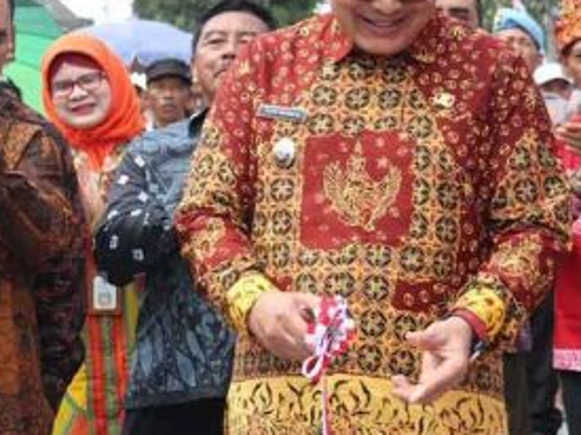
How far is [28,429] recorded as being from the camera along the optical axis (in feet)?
13.1

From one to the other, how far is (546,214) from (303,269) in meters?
0.49

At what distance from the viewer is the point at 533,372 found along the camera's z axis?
22.4 feet

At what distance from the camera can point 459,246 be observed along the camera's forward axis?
351cm

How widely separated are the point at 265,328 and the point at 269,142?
0.44 m

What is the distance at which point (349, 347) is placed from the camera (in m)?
3.40

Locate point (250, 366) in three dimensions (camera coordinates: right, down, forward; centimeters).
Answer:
(-8, 29, 353)

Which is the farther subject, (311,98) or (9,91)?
(9,91)

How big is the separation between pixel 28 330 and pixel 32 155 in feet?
1.33

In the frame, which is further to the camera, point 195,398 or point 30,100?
point 30,100

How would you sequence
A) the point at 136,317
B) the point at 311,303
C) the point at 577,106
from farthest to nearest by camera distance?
the point at 577,106 → the point at 136,317 → the point at 311,303

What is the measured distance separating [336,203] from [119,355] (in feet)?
8.58

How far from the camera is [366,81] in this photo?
11.6 feet

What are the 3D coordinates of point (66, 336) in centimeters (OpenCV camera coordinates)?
(-52, 28, 424)

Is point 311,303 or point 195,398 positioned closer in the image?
point 311,303

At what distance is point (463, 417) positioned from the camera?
137 inches

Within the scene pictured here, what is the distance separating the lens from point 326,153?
3478 millimetres

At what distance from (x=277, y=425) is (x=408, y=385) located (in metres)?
0.30

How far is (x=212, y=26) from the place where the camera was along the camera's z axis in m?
5.57

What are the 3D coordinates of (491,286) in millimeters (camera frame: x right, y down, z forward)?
(373, 128, 3384)

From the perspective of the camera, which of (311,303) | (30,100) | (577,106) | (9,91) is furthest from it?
(30,100)

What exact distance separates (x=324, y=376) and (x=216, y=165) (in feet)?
1.66

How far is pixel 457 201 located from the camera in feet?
11.5
